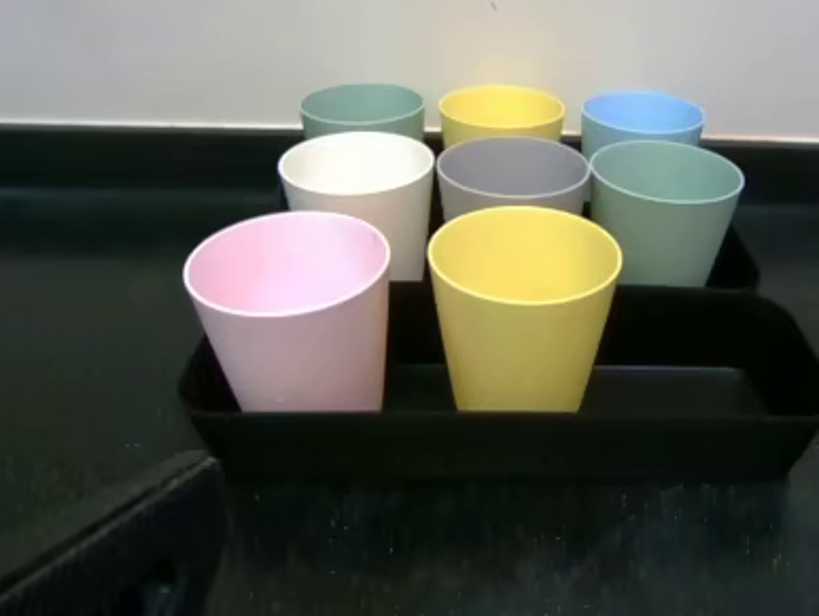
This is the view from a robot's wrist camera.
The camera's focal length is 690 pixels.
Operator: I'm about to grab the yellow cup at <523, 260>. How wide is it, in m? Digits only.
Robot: 0.065
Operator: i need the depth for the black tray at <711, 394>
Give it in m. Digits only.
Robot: 0.340
